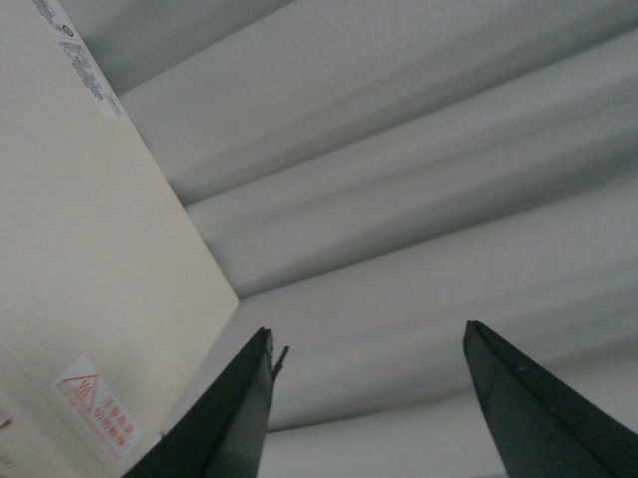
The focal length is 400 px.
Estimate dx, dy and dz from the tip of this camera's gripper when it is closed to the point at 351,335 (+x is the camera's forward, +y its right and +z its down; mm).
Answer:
(258, 21, 60)

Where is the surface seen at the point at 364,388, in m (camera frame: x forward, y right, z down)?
(0.395, 0.045, 0.145)

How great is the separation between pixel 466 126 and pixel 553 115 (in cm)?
5.9

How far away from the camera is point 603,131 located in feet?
0.91

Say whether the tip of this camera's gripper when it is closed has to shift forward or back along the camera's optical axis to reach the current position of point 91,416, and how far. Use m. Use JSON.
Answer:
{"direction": "forward", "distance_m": 0.093}

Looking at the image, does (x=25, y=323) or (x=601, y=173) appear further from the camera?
(x=601, y=173)

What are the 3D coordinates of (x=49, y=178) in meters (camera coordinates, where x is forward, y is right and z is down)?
(0.227, -0.156, -0.038)

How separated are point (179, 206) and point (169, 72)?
0.11 meters

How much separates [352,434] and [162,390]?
21.3cm

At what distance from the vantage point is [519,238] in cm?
30.8

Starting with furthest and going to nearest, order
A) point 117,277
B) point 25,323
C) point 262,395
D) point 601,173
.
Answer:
point 601,173
point 117,277
point 25,323
point 262,395

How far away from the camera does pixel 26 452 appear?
0.561 ft

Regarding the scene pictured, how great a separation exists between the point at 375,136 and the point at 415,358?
8.08 inches

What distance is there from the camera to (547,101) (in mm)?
265

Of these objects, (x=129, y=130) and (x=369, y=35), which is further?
(x=129, y=130)

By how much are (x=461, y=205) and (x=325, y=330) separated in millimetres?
158

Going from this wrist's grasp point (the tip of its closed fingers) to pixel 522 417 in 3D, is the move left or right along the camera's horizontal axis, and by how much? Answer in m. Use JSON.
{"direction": "right", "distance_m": 0.031}

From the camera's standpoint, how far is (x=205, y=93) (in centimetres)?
30.1

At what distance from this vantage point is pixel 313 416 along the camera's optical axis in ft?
1.38

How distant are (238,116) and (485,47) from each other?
179 millimetres

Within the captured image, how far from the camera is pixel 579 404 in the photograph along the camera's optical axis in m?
0.07

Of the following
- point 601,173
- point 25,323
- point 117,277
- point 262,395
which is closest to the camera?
point 262,395

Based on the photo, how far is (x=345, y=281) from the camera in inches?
13.17

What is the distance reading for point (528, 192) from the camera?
305 millimetres

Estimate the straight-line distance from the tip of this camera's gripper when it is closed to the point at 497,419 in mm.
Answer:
37

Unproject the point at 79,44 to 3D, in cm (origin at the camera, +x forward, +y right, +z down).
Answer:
(29.9, -18.3, -15.2)

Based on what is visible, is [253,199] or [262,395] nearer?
[262,395]
